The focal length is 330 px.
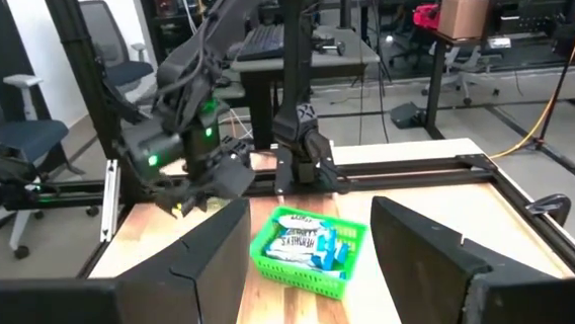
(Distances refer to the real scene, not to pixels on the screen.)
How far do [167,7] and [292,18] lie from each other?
3412mm

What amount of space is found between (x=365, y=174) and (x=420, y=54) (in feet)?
10.762

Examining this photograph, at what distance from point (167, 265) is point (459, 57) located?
3.684 meters

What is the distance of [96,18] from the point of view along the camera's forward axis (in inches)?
114.72

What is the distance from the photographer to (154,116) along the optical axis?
0.427 metres

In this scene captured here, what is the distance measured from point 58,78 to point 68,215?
49.72 inches

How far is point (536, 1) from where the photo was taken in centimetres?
182.4

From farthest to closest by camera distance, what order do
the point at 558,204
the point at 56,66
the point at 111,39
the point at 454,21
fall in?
1. the point at 111,39
2. the point at 56,66
3. the point at 454,21
4. the point at 558,204

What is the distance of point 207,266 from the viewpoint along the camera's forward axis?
0.064 meters

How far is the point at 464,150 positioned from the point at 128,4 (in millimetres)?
3448

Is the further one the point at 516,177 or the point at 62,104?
the point at 62,104

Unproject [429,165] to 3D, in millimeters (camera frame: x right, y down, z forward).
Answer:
(300, 7, 694)

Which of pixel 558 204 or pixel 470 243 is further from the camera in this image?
pixel 558 204

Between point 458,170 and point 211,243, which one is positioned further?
point 458,170

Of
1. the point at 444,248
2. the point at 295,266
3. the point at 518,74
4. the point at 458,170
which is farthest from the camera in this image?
the point at 518,74

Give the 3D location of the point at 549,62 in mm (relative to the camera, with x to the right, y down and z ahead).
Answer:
(2716, -1036, 3369)

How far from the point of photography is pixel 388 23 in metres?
3.373

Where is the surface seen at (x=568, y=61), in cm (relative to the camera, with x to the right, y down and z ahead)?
(173.1, -62.1, 200.2)

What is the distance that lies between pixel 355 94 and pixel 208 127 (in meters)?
3.183

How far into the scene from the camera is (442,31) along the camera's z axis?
2225 millimetres

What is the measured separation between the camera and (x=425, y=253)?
7.3 centimetres

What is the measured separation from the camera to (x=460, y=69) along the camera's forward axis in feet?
10.705

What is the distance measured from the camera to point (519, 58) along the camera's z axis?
331.6cm
